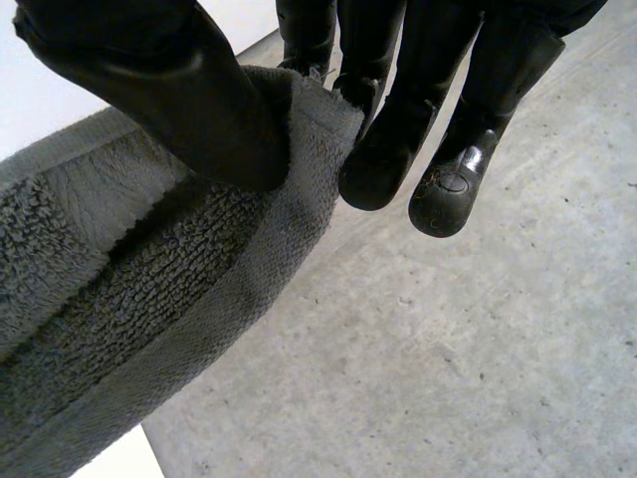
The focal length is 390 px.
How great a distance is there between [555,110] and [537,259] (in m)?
0.339

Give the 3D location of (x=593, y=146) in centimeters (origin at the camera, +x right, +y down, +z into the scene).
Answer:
(57.7, -18.4, 80.4)

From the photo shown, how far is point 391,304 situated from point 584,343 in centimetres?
35.0

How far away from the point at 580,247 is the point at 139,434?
3.035ft

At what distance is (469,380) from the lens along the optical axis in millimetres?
713

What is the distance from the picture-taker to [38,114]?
83.6cm

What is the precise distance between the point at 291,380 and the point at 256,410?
8.7cm

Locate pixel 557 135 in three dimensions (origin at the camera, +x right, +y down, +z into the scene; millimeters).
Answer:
(514, -211, 823)

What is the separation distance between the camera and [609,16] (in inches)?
34.68

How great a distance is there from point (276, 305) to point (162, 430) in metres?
0.329

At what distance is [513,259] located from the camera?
2.512ft

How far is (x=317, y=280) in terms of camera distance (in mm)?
813

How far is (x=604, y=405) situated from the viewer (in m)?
0.669

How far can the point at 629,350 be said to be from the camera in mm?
689

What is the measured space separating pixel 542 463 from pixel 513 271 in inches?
13.09

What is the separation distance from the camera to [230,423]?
29.59 inches

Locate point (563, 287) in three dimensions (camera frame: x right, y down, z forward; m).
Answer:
(0.471, 0.098, 0.736)

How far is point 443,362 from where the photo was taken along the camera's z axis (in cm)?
72.8
